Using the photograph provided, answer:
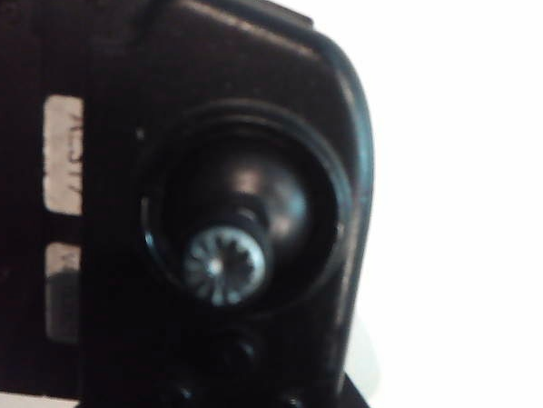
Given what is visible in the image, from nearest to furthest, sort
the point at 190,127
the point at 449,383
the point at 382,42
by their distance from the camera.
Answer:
1. the point at 190,127
2. the point at 382,42
3. the point at 449,383

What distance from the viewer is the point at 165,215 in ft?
0.208

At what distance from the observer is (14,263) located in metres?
0.075

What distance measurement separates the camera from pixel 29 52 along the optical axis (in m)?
0.067

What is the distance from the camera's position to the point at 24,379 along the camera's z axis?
8.3 centimetres

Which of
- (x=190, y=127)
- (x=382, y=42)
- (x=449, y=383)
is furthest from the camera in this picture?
(x=449, y=383)

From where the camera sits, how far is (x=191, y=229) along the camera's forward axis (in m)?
0.061

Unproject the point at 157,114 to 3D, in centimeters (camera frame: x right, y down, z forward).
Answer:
(-1.7, -1.3, 6.0)

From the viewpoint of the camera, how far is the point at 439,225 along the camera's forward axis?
106 millimetres

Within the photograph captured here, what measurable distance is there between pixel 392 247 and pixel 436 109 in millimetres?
36

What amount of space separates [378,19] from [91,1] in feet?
0.190

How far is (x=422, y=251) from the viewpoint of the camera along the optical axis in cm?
10.8

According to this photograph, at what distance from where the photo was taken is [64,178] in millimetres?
70

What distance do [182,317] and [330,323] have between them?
0.079ft

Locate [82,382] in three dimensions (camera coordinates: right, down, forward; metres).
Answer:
(-0.032, 0.030, 0.071)

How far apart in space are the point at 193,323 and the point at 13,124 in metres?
0.045

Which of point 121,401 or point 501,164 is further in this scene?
point 501,164

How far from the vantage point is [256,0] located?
6.1 centimetres

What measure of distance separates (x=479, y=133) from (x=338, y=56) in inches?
2.15

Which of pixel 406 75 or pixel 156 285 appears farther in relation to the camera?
pixel 406 75

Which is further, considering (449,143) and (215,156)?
(449,143)

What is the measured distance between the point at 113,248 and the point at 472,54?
85 millimetres

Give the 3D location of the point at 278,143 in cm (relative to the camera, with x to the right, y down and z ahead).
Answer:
(0.1, -0.9, 6.0)
